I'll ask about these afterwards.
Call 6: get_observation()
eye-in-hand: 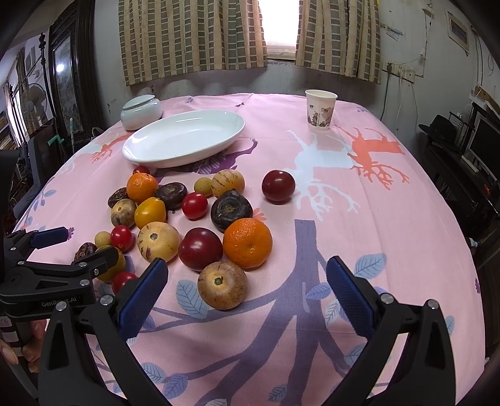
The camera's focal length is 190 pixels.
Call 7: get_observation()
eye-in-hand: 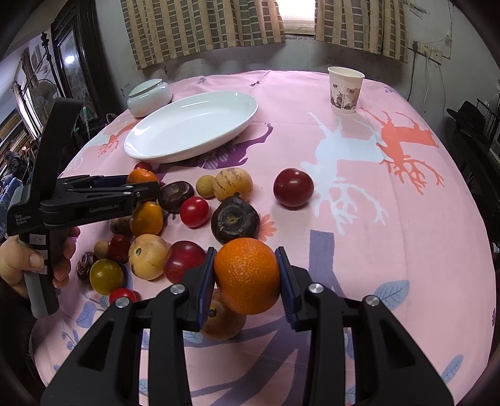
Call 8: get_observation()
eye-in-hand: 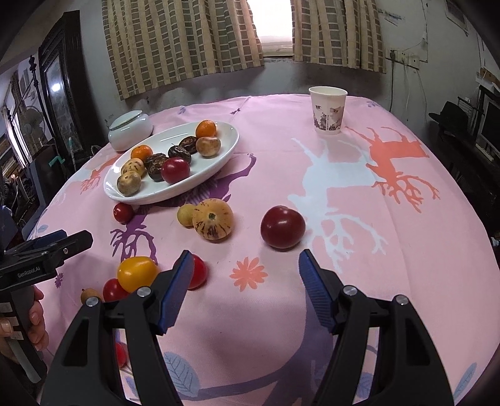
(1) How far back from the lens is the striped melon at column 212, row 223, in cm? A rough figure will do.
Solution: approximately 18 cm
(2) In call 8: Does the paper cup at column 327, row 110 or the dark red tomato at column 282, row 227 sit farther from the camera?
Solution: the paper cup
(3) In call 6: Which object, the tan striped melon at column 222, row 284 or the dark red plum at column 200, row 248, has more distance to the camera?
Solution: the dark red plum
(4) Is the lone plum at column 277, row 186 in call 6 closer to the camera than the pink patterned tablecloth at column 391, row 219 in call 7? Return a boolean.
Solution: false
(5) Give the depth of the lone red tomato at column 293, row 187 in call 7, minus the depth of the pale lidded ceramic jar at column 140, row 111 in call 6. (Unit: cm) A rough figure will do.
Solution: -26 cm
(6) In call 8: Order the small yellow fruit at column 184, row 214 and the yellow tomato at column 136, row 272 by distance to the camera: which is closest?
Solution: the yellow tomato
